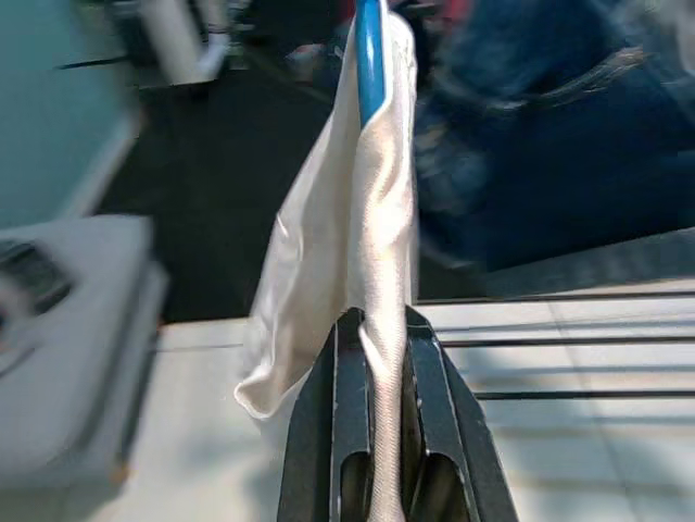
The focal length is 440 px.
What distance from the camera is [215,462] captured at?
783mm

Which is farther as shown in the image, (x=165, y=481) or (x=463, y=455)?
(x=165, y=481)

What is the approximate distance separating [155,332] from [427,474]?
0.94 metres

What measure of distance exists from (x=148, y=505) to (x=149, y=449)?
0.09 m

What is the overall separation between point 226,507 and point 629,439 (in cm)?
71.1

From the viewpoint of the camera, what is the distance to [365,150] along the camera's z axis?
10.0 centimetres

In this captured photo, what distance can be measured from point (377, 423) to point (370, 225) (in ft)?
0.13

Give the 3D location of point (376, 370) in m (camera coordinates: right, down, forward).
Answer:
(0.004, 0.019, 0.077)

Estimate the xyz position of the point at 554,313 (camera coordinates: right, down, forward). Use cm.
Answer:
(42.2, 11.5, 91.0)

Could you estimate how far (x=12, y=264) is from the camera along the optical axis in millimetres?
725

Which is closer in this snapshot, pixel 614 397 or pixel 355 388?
pixel 355 388

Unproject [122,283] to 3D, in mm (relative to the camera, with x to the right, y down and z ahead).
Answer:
(-391, 42, 745)

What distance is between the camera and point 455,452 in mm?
65

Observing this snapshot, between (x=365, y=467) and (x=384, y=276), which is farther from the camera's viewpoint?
(x=384, y=276)

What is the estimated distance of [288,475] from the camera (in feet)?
0.21

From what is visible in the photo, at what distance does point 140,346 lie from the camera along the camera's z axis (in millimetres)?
785

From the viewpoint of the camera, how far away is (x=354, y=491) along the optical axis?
0.209 ft

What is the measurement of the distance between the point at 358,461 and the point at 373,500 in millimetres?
14

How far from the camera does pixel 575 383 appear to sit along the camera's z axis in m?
0.82

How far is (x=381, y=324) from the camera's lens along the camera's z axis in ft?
0.27

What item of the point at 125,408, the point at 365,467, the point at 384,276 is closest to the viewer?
the point at 365,467

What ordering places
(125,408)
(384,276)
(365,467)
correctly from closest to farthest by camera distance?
(365,467)
(384,276)
(125,408)
